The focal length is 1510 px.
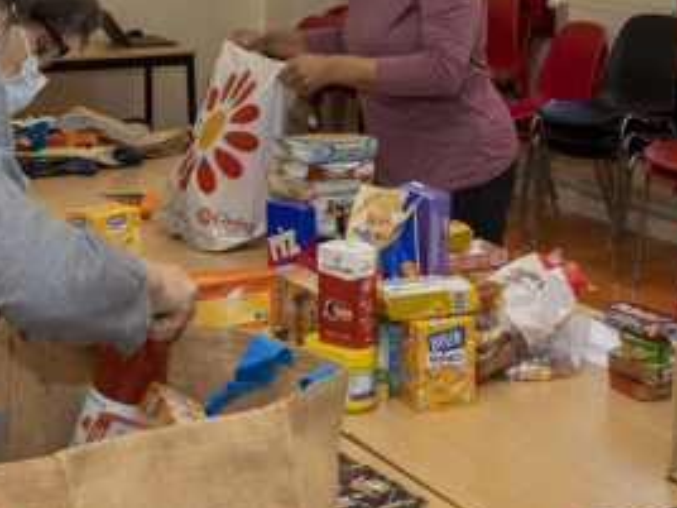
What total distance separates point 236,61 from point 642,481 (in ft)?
5.15

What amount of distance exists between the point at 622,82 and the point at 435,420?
386 centimetres

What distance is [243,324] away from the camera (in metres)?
2.45

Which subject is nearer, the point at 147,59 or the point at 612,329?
the point at 612,329

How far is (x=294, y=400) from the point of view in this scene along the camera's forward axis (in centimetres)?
131

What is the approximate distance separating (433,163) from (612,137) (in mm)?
2427

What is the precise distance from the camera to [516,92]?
641 cm

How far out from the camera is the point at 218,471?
49.3 inches

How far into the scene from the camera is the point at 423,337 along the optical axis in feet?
7.12

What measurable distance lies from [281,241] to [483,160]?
690 millimetres

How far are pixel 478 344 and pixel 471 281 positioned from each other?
0.17m

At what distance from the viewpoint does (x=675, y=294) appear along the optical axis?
5.40 metres

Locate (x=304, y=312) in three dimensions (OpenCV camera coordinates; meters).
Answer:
(-0.05, 0.09, 2.34)

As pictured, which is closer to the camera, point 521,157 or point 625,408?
point 625,408

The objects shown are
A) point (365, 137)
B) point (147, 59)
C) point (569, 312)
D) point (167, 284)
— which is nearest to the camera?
point (167, 284)

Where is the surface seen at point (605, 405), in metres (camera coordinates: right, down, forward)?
(0.39, 0.22, 2.20)

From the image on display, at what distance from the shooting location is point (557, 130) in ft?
18.6

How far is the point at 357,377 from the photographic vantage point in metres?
2.20

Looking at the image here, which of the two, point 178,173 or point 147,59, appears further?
point 147,59

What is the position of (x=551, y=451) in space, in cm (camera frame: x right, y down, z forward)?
(29, 27, 203)

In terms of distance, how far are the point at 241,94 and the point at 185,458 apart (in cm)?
194

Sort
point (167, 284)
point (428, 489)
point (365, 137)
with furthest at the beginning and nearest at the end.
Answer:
point (365, 137) → point (428, 489) → point (167, 284)

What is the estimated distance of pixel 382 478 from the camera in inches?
73.1
